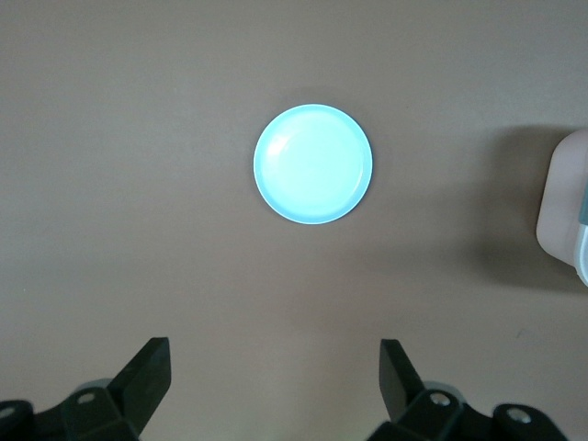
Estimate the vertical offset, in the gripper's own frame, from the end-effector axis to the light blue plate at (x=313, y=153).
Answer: The gripper should go 13.8 centimeters up.
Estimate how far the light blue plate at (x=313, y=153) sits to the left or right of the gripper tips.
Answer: Looks like 3.6 centimeters right.
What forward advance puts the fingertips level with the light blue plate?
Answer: Approximately 41.6 centimeters.
